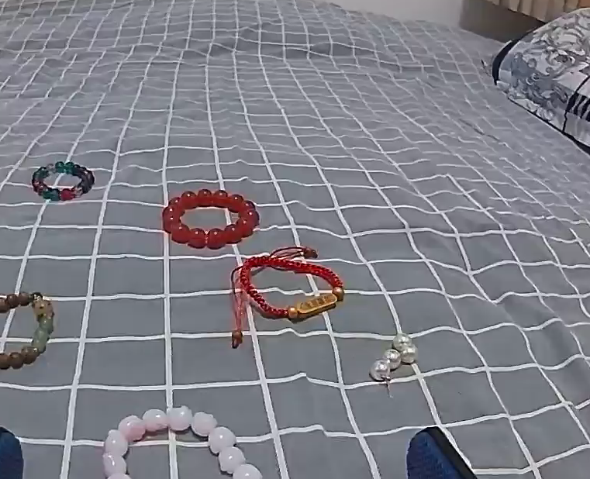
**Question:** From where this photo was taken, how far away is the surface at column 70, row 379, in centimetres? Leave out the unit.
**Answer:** 22.3

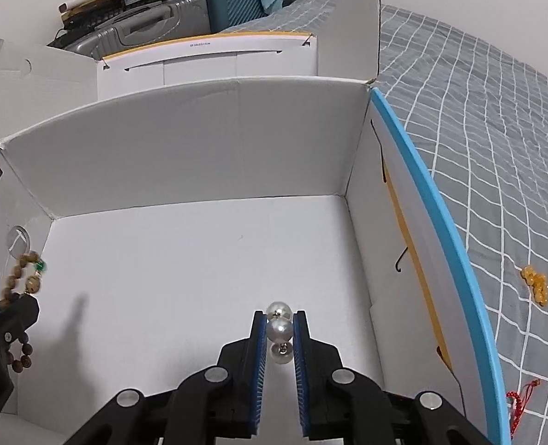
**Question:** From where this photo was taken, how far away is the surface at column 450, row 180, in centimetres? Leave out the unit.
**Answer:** 28.8

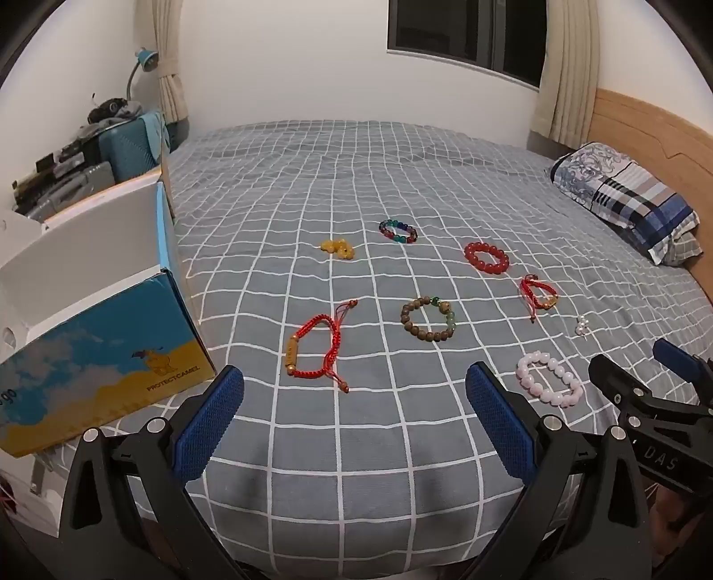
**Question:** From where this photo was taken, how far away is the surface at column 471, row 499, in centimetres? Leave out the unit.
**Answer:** 13.7

